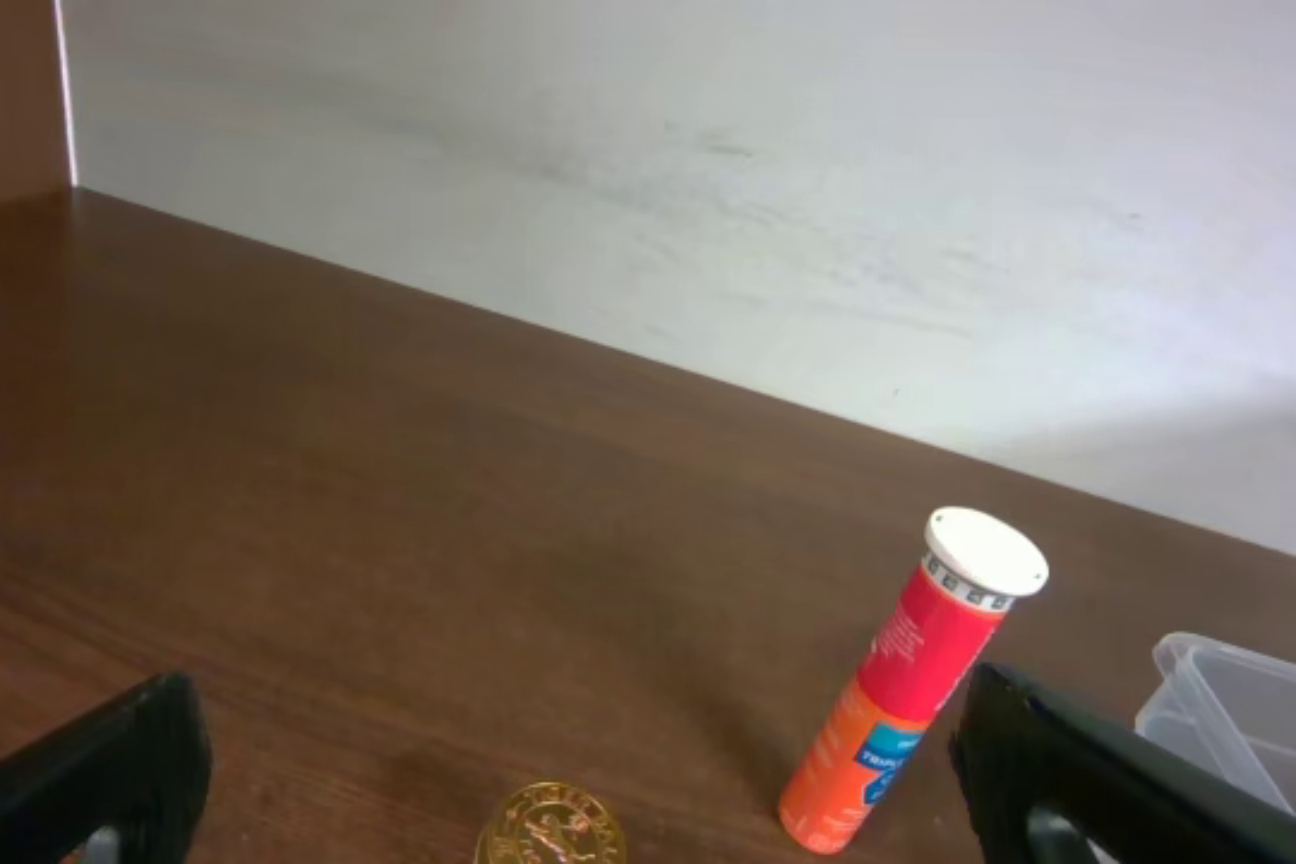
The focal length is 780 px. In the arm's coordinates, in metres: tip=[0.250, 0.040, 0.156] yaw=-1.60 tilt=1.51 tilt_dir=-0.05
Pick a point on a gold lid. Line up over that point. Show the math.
Gold lid: pixel (553, 826)
Going straight down, the gripper lands: below the picture
Gap right in the picture: about 0.028 m
Gap up in the picture: about 0.094 m
Picture right, in the arm's axes = (cos(yaw), sin(yaw)) = (cos(-1.60), sin(-1.60)) = (-0.029, -1.000)
Picture up, in the arm's axes = (-sin(yaw), cos(yaw)) = (1.000, -0.029)
Move = gap right * picture right + gap up * picture up = 0.028 * (-0.029, -1.000) + 0.094 * (1.000, -0.029) = (0.093, -0.031) m
Goal = tip + move = (0.250, 0.040) + (0.093, -0.031) = (0.343, 0.009) m
Length of the move = sqrt(0.093^2 + (-0.031)^2) = 0.098 m
Already lined up (within 0.02 m)? 0.098 >= 0.02, so no
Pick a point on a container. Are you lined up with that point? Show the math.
Container: pixel (1268, 728)
Going straight down, the gripper lands: below the picture
Gap right in the picture: about 0.275 m
Gap up in the picture: about 0.123 m
Picture right, in the arm's axes = (cos(yaw), sin(yaw)) = (cos(-1.60), sin(-1.60)) = (-0.029, -1.000)
Picture up, in the arm's axes = (-sin(yaw), cos(yaw)) = (1.000, -0.029)
Move = gap right * picture right + gap up * picture up = 0.275 * (-0.029, -1.000) + 0.123 * (1.000, -0.029) = (0.115, -0.279) m
Goal = tip + move = (0.250, 0.040) + (0.115, -0.279) = (0.365, -0.239) m
Length of the move = sqrt(0.115^2 + (-0.279)^2) = 0.302 m
Lined up (within 0.02 m)? 0.302 >= 0.02, so no
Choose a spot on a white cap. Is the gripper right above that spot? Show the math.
White cap: pixel (985, 550)
Going straight down, the gripper lands: below the picture
Gap right in the picture: about 0.120 m
Gap up in the picture: about 0.104 m
Picture right, in the arm's axes = (cos(yaw), sin(yaw)) = (cos(-1.60), sin(-1.60)) = (-0.029, -1.000)
Picture up, in the arm's axes = (-sin(yaw), cos(yaw)) = (1.000, -0.029)
Move = gap right * picture right + gap up * picture up = 0.120 * (-0.029, -1.000) + 0.104 * (1.000, -0.029) = (0.101, -0.123) m
Goal = tip + move = (0.250, 0.040) + (0.101, -0.123) = (0.351, -0.083) m
Length of the move = sqrt(0.101^2 + (-0.123)^2) = 0.159 m
Lined up (within 0.02 m)? 0.159 >= 0.02, so no
